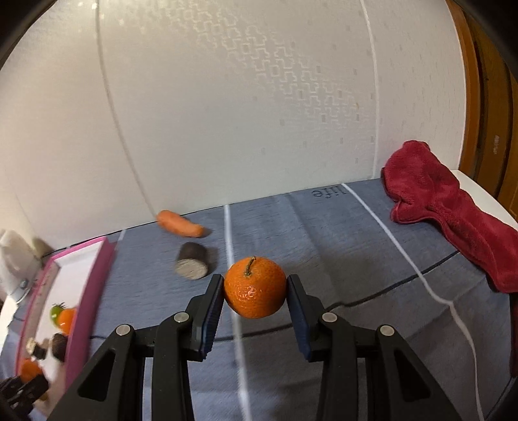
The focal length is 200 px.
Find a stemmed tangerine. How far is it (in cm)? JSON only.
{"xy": [254, 286], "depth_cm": 10.2}
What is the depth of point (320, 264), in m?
0.192
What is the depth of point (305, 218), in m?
0.257
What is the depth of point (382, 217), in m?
0.230
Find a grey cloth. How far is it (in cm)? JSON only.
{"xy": [340, 259], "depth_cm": 19.5}
